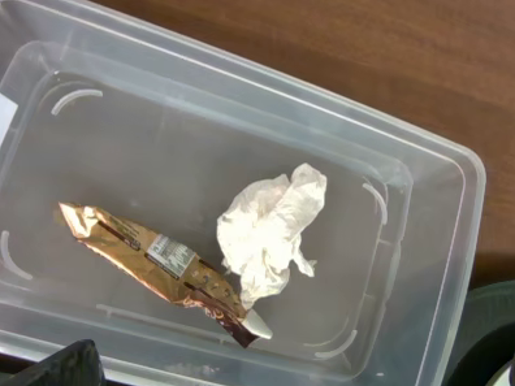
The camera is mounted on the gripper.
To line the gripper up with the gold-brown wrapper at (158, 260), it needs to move 10.7 cm left.
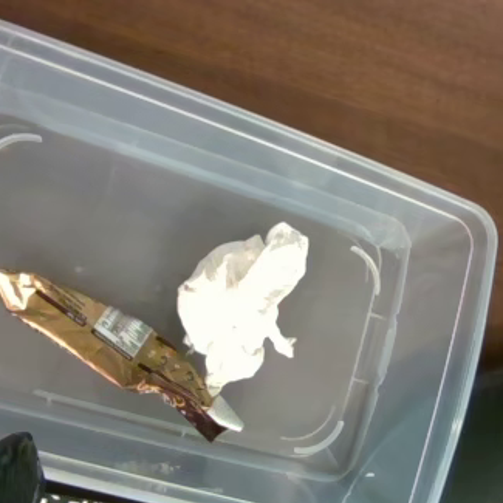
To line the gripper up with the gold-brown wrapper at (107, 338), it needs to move 10.7 cm left.
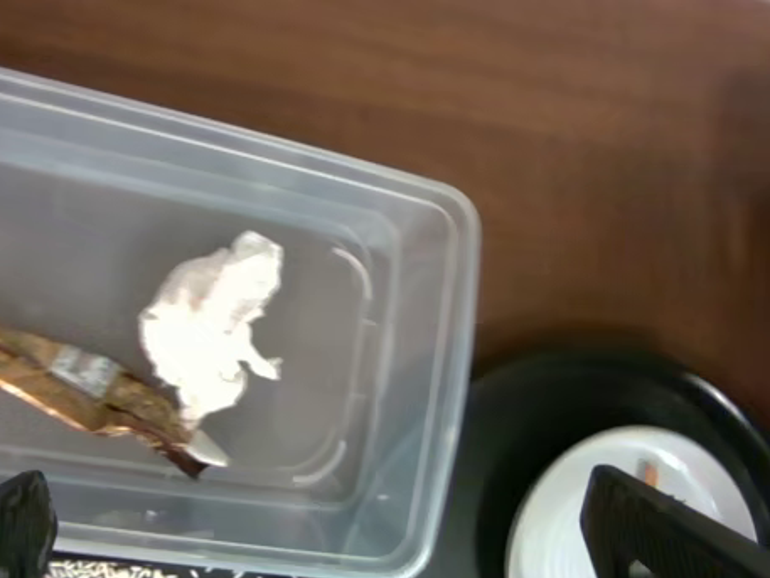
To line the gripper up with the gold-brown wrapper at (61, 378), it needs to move 13.9 cm left.
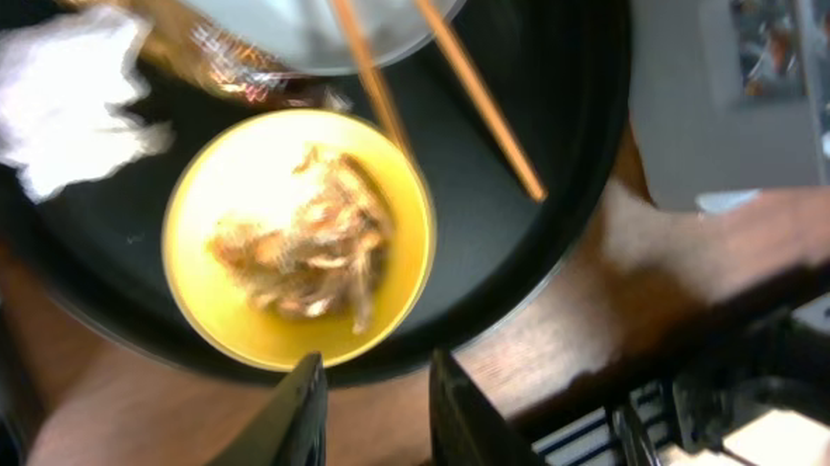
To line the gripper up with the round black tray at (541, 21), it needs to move 10.0 cm right.
